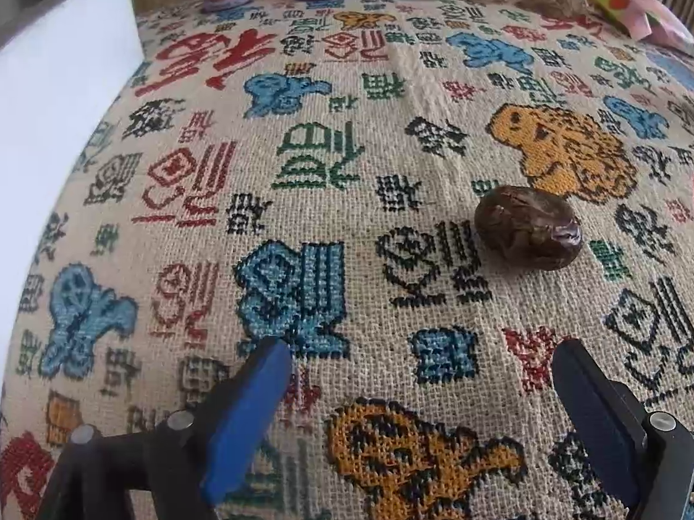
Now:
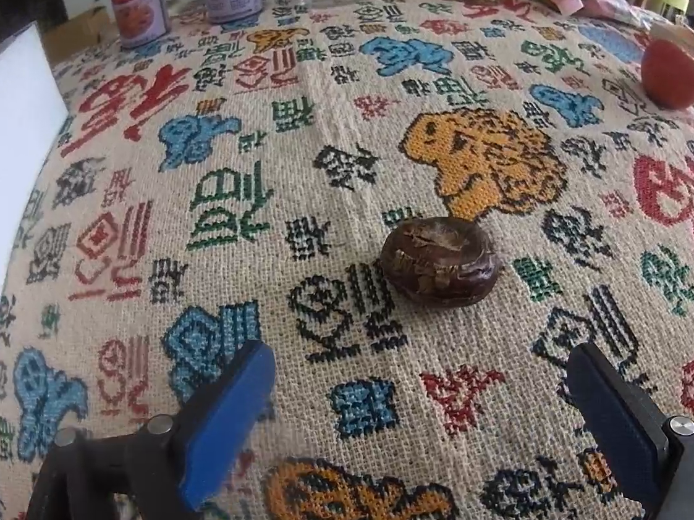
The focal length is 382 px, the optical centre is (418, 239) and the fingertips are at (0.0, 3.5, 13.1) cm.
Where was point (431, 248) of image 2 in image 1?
[527, 209]
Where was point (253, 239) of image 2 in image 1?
[342, 187]
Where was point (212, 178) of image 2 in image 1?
[302, 129]
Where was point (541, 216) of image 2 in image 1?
[614, 208]
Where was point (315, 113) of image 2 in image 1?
[406, 88]
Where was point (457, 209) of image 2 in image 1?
[540, 189]
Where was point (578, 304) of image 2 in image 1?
[645, 289]
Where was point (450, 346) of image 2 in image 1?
[531, 308]
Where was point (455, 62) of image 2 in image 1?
[535, 65]
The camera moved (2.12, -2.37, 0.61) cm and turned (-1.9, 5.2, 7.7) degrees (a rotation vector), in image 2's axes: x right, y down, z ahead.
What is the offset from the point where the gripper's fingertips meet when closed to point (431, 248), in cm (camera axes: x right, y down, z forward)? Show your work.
Same point in image 1: (527, 209)
Lens distortion: small
With the camera's turn undone = (527, 209) rotated by (1.9, -5.2, -7.7) degrees = (485, 185)
Disparity in y = 185 - 248 = -63 px
Pixels from centre = 185 - 239 = -54 px
Depth = (focal length * move down - pixels from centre * move ahead) / disparity = (382 * (-2.37) - (-54) * 0.61) / (-63) = (-905.34 - (-32.94)) / (-63) = -872.4 / (-63) = 13.8 cm
Right of the camera = (x - centre x) * depth / focal length = (431 - 418) * 13.8 / 382 = 0.5 cm
Down from the camera = (y - centre y) * depth / focal length = (248 - 239) * 13.8 / 382 = 0.3 cm
Offset = (right, down, depth) - fingertips = (0.5, 0.3, 13.8) - (0.0, 3.5, 13.1) = (0.5, -3.2, 0.7) cm
Would closing now pinch that exact spot? no
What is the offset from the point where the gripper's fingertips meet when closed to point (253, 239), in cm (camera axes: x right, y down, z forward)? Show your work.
Same point in image 1: (342, 187)
Lens distortion: small
With the camera's turn undone = (342, 187) rotated by (1.9, -5.2, -7.7) degrees = (297, 186)
Disparity in y = 186 - 239 = -53 px
Pixels from centre = 186 - 239 = -53 px
Depth = (focal length * move down - pixels from centre * move ahead) / disparity = (382 * (-2.37) - (-53) * 0.61) / (-53) = (-905.34 - (-32.33)) / (-53) = -873.01 / (-53) = 16.5 cm
Right of the camera: about -7.7 cm
Down from the camera: about 0.0 cm
Offset = (right, down, depth) - fingertips = (-7.7, 0.0, 16.5) - (0.0, 3.5, 13.1) = (-7.7, -3.5, 3.4) cm
Would closing now pinch that exact spot? no
